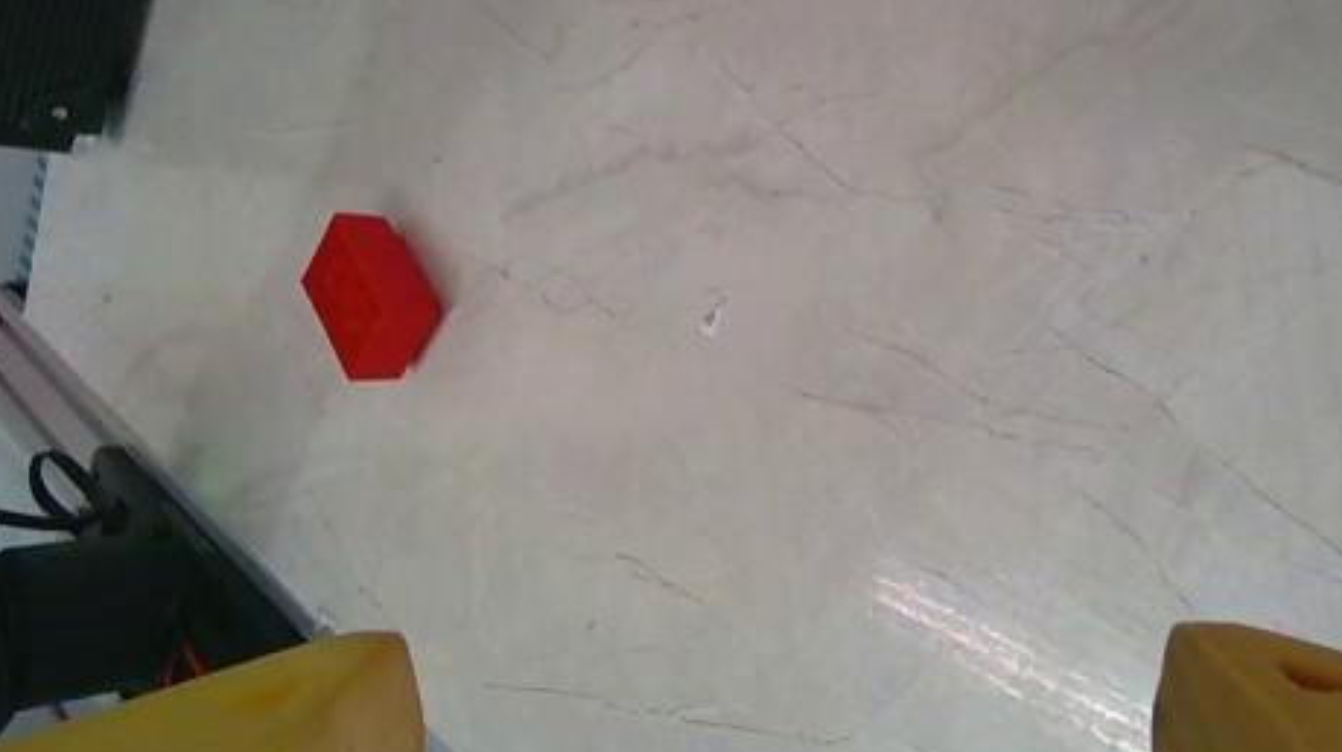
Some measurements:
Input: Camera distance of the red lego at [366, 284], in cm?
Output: Roughly 36 centimeters
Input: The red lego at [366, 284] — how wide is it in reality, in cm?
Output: Roughly 4 centimeters
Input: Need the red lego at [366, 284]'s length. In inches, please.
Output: Roughly 2 inches
